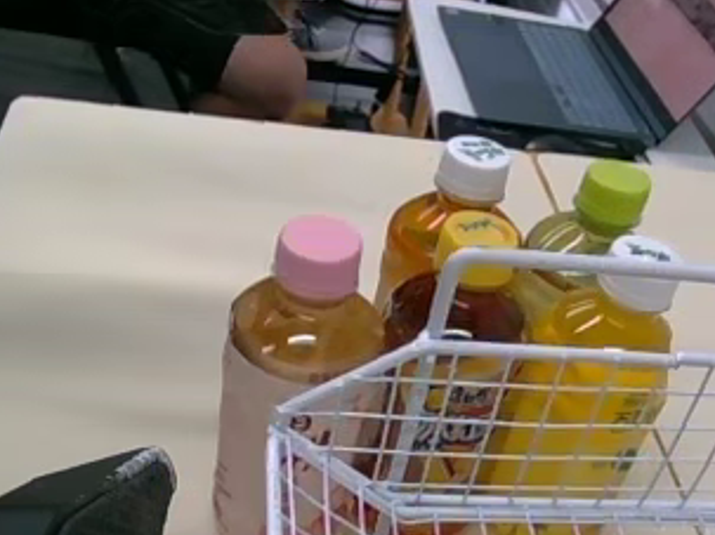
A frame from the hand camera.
Counting objects from the left edge of the photo, would the white cap at (475, 163) be counted before the laptop? Answer: yes
To bring the camera into contact with one of the yellow bottle at (560, 456) or the laptop, which needs more travel? Answer: the laptop
If this were one lens of a stereo pair, which would show the smaller disparity between left and right images: the white cap at (475, 163) or the laptop? Answer: the laptop
Discarding the one that sits lower in the picture, which of the laptop or the white cap at (475, 163) is kept? Answer: the laptop
If you slide a sheet of paper down over the printed photo from its top edge, which of the laptop or the white cap at (475, 163) gets hidden first? Answer: the laptop
If a detector's box slid from the white cap at (475, 163) onto the laptop by mistake, did it slide left or right? Answer: right
